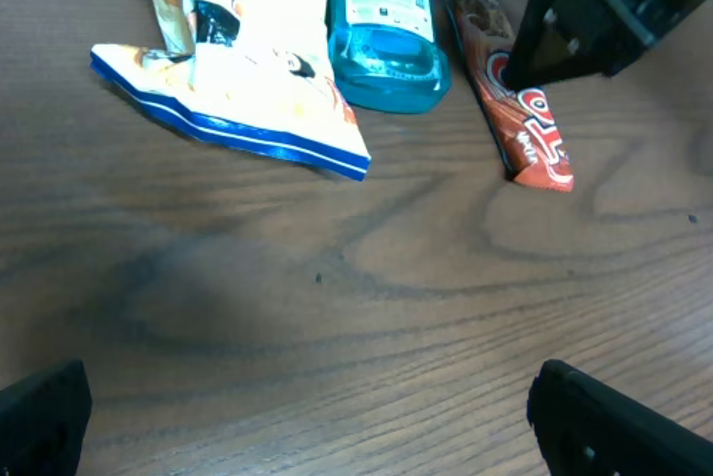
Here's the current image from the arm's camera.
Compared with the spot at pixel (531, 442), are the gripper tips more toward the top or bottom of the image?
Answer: top
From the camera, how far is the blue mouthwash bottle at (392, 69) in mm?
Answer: 265
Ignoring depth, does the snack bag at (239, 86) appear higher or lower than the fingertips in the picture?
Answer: higher
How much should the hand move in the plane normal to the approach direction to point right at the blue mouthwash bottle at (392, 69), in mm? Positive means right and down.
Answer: 48, -34
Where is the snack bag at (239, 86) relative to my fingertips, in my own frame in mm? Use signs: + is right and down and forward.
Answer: -32, -34, 153
